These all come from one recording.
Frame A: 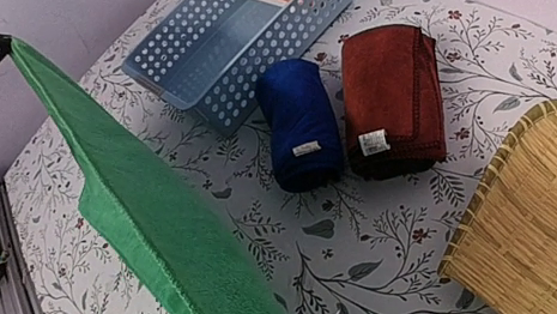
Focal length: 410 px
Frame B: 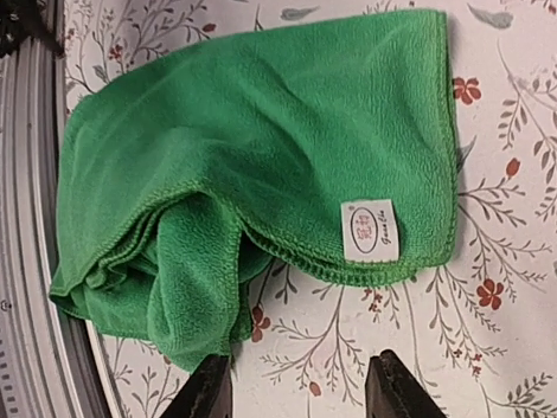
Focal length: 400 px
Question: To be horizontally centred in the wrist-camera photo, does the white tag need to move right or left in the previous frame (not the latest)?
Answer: left

